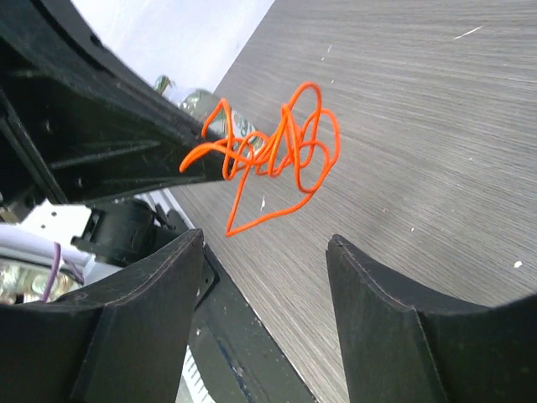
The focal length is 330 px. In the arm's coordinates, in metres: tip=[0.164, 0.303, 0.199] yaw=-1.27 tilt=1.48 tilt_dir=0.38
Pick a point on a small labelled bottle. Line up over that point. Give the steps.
Small labelled bottle: pixel (198, 102)
Spot straight below the gripper: (413, 315)
Error right in the picture: about -0.152 m
Error up in the picture: about 0.249 m
Picture right, in the arm's axes = (cos(yaw), sin(yaw)) = (cos(-1.27), sin(-1.27)) = (0.296, -0.955)
Picture up, in the arm's axes = (-sin(yaw), cos(yaw)) = (0.955, 0.296)
Move = error right * picture right + error up * picture up = -0.152 * (0.296, -0.955) + 0.249 * (0.955, 0.296) = (0.193, 0.219) m
New position = tip + move = (0.164, 0.303) + (0.193, 0.219) = (0.357, 0.522) m
Distance to move = sqrt(0.193^2 + 0.219^2) = 0.292 m
Lined up to begin with (within 0.02 m)? 0.292 >= 0.02, so no
